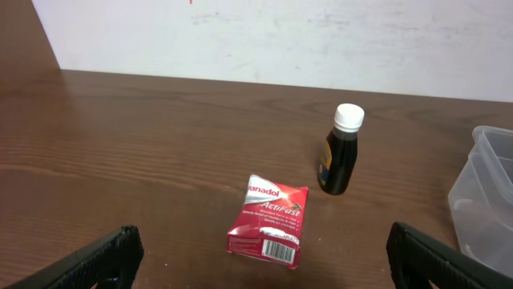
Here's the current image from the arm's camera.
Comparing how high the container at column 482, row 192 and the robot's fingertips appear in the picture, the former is higher.
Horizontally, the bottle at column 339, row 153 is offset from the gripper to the right.
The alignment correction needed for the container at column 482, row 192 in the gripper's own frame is 21.0 centimeters right and 7.3 centimeters down.
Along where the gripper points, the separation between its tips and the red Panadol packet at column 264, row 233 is 11.0 centimeters.
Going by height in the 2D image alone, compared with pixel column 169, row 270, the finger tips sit higher.
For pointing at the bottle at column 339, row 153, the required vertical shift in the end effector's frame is down.
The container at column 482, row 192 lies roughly 25.6 centimeters from the fingertips.
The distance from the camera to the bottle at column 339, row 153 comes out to 29.0 centimeters.
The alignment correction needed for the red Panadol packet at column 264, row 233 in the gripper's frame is 0.7 centimeters right and 10.7 centimeters down.
